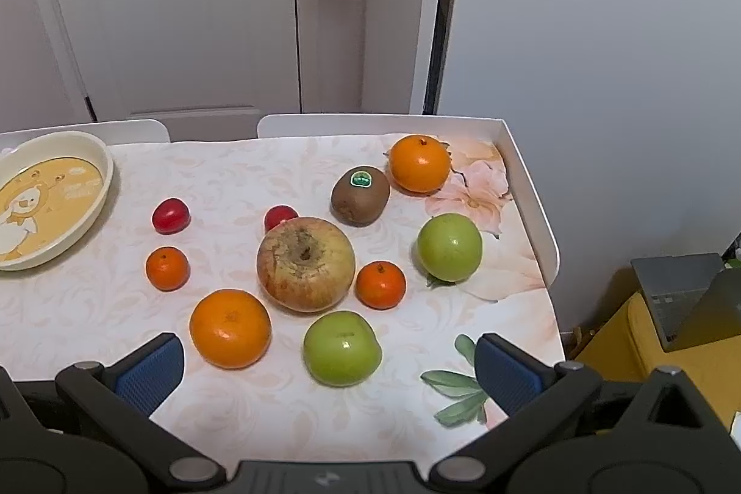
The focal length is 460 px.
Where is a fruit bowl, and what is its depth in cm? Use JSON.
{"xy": [36, 200], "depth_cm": 43.8}
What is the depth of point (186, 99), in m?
1.449
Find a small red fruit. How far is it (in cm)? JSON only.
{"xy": [172, 214], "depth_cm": 40.2}
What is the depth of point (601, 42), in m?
0.461
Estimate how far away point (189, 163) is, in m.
0.477
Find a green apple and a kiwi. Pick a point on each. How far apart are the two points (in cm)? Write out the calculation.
Green apple: pixel (341, 349), depth ≈ 29.1 cm
Kiwi: pixel (358, 197), depth ≈ 39.8 cm
Gap in the image plane ≈ 10.8 cm
Depth gap = 39.8 - 29.1 = 10.7 cm
Distance = √(gap in the image plane² + depth gap²) = √(10.8² + 10.7²) = 15.2 cm
